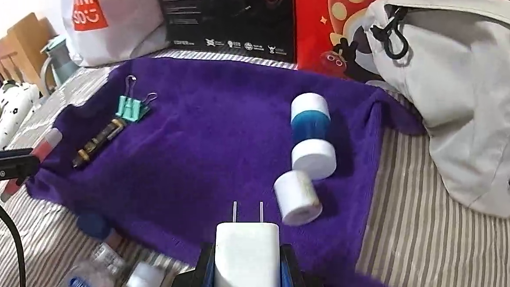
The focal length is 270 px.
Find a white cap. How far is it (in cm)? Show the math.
Pixel: (299, 203)
Opposite edges: (290, 171), (304, 224)
Size in pixels = sqrt((304 - 290)**2 + (224 - 171)**2) = 55 px
Real size ~ 4.1 cm
Depth = focal length * real size / size in pixels = 270 * 4.1 / 55 = 20.1 cm
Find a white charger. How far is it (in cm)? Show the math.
Pixel: (247, 260)
Opposite edges: (214, 248), (279, 250)
Size in pixels = sqrt((279 - 214)**2 + (250 - 248)**2) = 65 px
Real size ~ 2.6 cm
Depth = focal length * real size / size in pixels = 270 * 2.6 / 65 = 10.8 cm
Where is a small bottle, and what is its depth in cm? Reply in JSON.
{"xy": [87, 286], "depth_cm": 16.4}
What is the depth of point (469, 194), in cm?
17.5
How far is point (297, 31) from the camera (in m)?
0.294
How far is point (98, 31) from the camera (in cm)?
32.8
